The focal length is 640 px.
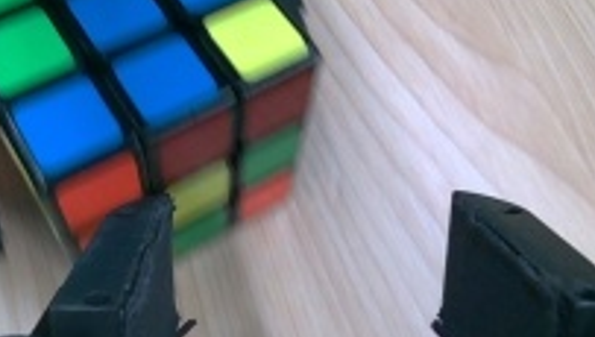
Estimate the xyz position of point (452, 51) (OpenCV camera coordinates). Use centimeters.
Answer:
(4.6, -3.5, 19.7)

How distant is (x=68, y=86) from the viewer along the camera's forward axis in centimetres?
8.9

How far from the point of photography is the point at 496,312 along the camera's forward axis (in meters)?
0.084

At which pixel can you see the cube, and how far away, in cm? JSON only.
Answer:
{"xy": [127, 65], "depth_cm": 9.2}

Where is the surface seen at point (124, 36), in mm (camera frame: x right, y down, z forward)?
(-26, -20, 94)

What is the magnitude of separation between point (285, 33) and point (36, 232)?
0.082 m

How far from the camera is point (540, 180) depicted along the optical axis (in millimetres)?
177

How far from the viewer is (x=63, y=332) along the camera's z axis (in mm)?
65

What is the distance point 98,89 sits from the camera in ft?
0.293

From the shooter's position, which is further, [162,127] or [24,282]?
[24,282]

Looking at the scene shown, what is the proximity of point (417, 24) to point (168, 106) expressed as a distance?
12.8cm

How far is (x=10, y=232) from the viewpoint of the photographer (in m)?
0.151

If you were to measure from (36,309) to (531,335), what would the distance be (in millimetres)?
111

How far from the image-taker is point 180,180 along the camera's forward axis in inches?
4.42

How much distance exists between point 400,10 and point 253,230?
0.089m

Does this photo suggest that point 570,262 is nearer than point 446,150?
Yes

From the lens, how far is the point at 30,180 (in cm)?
8.5

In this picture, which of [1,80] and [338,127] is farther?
[338,127]
